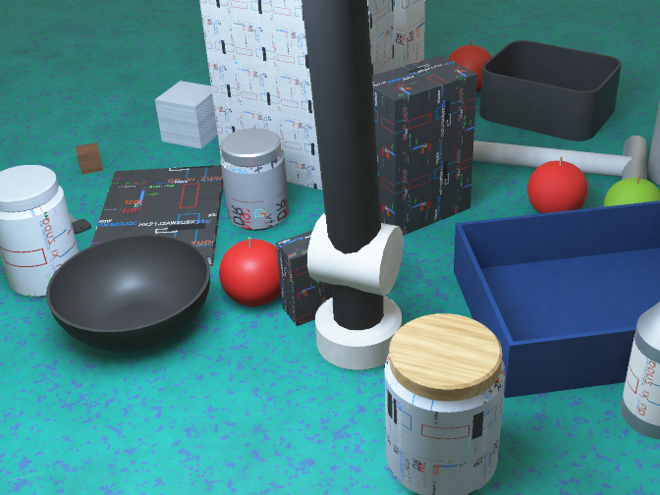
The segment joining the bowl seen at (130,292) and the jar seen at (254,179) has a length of 0.17 m.
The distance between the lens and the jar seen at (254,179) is 0.92 m.
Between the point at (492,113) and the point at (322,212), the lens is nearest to the point at (322,212).
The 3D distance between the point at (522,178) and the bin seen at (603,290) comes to 0.22 m.
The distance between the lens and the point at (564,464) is 0.68 m.
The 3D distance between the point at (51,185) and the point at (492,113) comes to 0.57 m.
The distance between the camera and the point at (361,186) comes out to 0.68 m.
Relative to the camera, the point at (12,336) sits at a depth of 0.84 m.
